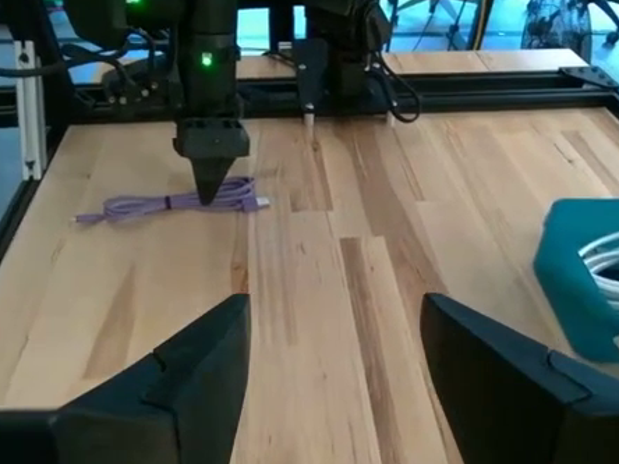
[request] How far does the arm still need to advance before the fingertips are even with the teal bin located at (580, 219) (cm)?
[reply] About 25.3 cm
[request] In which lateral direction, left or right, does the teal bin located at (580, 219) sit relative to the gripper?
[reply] Right
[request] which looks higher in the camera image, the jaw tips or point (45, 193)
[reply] Point (45, 193)
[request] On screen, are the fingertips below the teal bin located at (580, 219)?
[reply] Yes
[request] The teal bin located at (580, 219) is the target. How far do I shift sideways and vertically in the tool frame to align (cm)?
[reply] 21.8 cm right / 6.3 cm down
